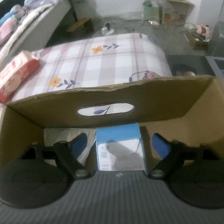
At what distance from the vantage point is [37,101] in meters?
0.142

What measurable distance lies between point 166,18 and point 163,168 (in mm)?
1527

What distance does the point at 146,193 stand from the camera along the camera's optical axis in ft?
0.152

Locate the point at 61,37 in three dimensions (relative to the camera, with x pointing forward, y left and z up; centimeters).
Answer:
(104.3, 50.7, 71.8)

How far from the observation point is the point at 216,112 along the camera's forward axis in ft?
0.389

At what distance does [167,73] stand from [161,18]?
4.161ft

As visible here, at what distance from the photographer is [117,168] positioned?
17.3 cm

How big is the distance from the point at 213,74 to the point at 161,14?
121.4 cm

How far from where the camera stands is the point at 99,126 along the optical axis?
216 millimetres

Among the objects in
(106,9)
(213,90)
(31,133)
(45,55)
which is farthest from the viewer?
(106,9)

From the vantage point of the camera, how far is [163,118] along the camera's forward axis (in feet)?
0.666

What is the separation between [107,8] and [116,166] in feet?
5.794

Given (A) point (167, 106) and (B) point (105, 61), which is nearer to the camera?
(A) point (167, 106)

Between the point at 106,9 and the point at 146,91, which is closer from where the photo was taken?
the point at 146,91

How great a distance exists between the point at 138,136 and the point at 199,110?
100mm

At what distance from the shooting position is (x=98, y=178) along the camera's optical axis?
0.058 m

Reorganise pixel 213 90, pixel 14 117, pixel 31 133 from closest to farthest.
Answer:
pixel 213 90, pixel 14 117, pixel 31 133

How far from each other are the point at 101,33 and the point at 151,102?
129.7 centimetres

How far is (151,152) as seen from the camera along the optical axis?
194 millimetres

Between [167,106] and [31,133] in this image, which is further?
[31,133]

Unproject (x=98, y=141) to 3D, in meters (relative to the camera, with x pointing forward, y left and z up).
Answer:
(0.195, 0.022, -0.045)

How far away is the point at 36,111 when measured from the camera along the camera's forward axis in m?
0.162

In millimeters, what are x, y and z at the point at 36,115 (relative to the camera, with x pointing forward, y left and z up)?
(172, 115, -6)
